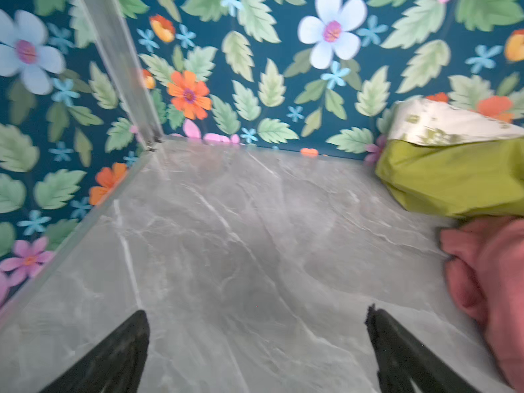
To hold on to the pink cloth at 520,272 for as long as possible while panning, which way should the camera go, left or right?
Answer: Right.
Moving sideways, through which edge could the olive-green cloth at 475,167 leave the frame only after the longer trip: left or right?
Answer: Left.
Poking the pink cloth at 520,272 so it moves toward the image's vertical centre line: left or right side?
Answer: Right.
